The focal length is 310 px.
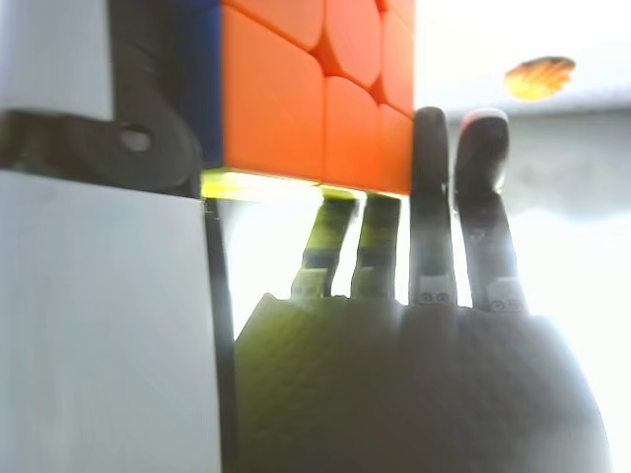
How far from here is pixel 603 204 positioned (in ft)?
1.022

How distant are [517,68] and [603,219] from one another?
198 mm

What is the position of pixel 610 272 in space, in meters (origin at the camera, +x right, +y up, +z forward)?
(0.285, -0.034, 0.309)

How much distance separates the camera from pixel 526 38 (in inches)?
7.62

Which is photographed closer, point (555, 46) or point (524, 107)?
point (555, 46)

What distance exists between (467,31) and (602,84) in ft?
0.504

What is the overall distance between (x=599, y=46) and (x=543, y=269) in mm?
219

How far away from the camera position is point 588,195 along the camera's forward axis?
31.8 centimetres

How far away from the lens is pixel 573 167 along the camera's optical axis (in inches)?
12.77

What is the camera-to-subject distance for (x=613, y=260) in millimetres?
308

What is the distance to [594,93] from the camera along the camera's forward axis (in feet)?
0.895

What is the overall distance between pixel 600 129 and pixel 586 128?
0.013 m

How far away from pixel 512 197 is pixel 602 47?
6.90 inches

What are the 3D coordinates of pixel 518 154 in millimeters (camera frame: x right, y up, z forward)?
(210, 98, 350)

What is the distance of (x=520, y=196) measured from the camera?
1.133 ft

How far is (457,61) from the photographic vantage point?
0.233 meters

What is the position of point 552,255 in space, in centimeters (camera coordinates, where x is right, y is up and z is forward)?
(23.6, -1.8, 33.0)

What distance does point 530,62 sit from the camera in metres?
0.217

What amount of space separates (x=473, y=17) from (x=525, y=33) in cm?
3.8
